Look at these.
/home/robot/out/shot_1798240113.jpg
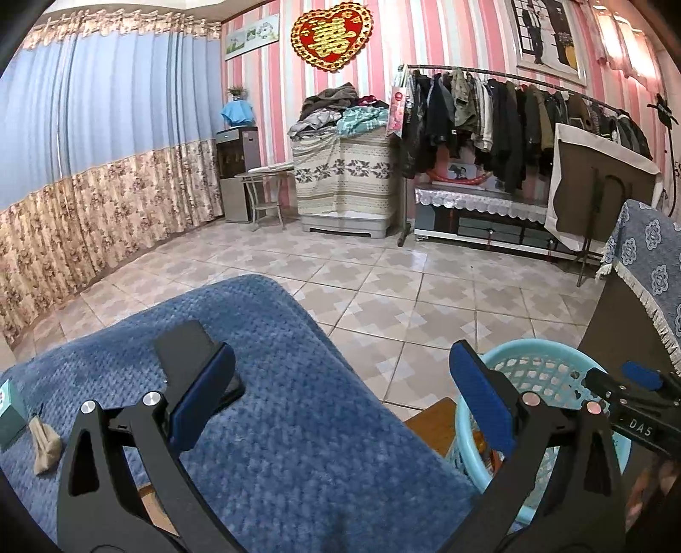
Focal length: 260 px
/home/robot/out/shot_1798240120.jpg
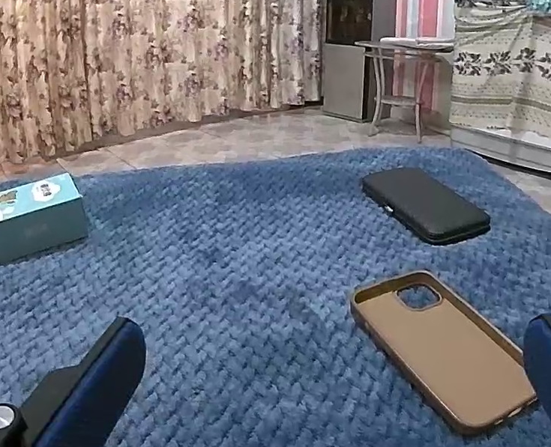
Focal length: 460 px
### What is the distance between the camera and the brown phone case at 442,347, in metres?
0.29 m

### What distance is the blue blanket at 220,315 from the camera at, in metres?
0.34 m

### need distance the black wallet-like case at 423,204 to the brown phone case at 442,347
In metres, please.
0.21 m

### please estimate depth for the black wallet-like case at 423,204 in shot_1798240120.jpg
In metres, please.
0.47 m

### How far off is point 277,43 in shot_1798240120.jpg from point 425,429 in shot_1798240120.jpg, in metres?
2.97 m

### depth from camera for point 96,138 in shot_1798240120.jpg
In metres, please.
2.45 m

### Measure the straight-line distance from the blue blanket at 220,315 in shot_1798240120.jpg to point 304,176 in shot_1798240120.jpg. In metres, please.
0.27 m

